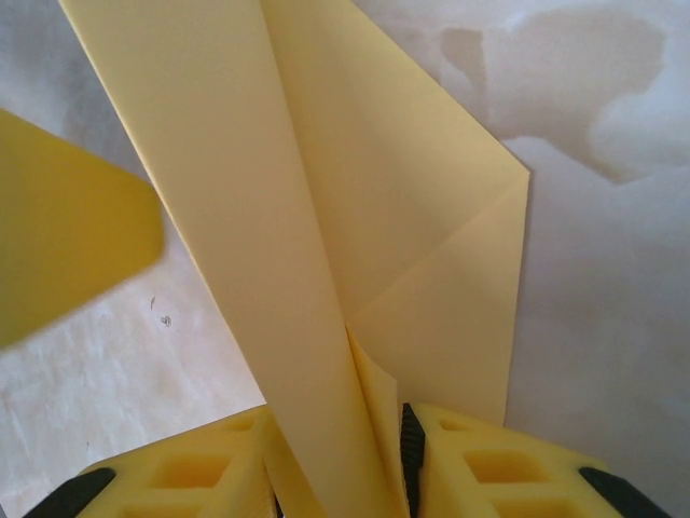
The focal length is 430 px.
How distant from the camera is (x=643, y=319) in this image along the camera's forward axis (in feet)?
0.233

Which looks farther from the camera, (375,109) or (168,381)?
(168,381)

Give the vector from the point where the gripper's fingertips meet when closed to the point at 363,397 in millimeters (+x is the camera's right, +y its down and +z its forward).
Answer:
(4, -5, 4)

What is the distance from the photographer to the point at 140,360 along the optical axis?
0.507ft

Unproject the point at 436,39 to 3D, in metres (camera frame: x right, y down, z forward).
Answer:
(0.019, -0.048, 0.089)

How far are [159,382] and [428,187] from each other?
117mm

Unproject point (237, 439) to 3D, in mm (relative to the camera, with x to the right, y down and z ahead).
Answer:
(-19, 31, 73)

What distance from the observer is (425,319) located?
0.093 meters

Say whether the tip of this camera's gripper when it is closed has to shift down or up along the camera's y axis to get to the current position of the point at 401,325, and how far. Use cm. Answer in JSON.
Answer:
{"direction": "up", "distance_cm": 2.1}

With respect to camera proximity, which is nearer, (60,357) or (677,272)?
(677,272)

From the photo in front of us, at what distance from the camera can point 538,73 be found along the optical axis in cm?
7.9

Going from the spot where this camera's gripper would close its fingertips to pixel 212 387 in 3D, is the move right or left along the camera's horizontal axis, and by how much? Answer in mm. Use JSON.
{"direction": "left", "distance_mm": 42}

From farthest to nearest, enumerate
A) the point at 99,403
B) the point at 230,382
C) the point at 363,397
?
the point at 99,403 > the point at 230,382 > the point at 363,397

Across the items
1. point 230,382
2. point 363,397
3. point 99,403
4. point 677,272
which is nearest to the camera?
point 677,272

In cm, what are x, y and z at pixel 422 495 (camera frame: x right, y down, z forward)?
(1.5, 4.5, 8.2)

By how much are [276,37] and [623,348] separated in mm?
106

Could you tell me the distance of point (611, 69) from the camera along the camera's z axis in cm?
7.2

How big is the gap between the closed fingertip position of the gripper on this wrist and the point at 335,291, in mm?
31

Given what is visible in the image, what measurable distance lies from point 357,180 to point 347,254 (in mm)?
18

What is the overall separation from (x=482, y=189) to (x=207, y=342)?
9.4 centimetres

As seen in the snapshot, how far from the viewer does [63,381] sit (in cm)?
19.0

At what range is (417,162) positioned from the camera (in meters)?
0.092

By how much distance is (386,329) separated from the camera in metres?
0.098

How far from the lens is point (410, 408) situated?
86 millimetres

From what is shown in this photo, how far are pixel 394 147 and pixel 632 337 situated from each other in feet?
0.194

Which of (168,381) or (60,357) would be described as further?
(60,357)

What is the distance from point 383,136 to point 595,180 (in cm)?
4.4
